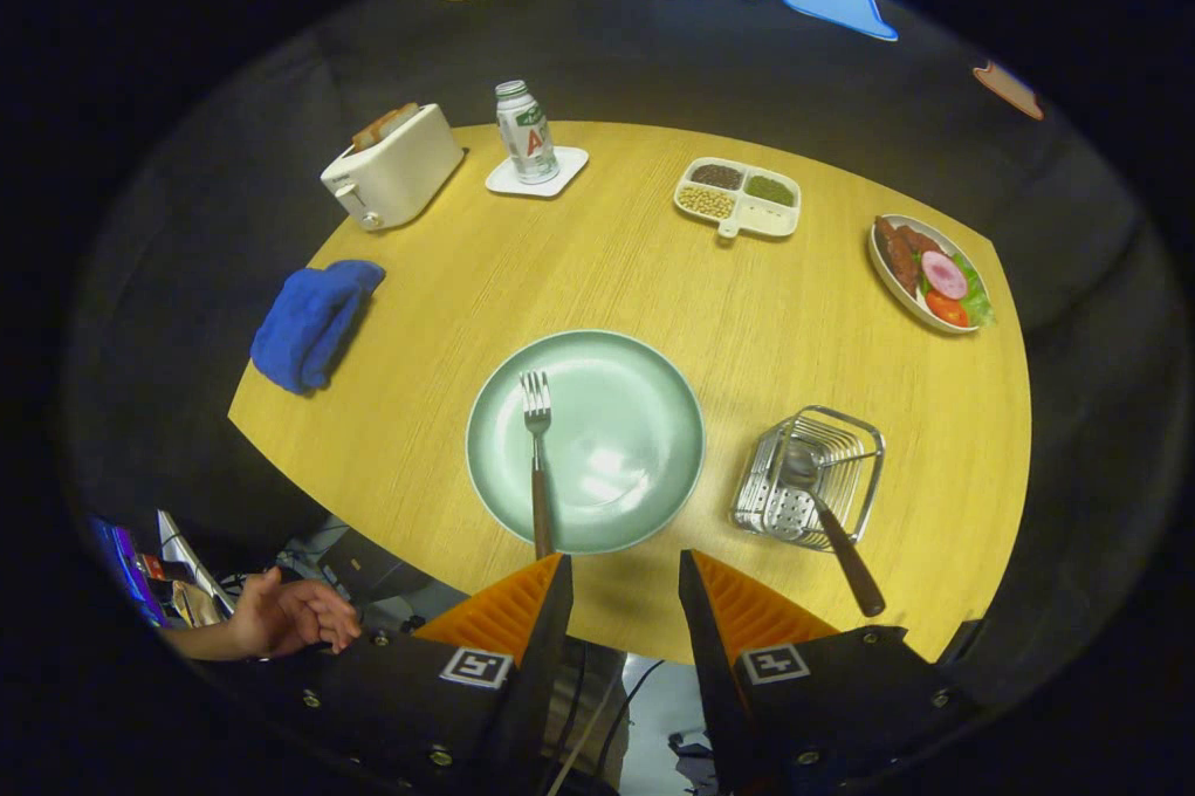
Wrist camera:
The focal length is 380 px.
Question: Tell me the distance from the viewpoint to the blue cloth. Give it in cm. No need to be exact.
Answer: Around 30cm

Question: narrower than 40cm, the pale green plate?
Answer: Yes

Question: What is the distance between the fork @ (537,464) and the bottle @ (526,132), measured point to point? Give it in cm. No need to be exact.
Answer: Around 45cm

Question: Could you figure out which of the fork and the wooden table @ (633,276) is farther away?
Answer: The wooden table

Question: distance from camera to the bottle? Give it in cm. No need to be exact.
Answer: Around 34cm

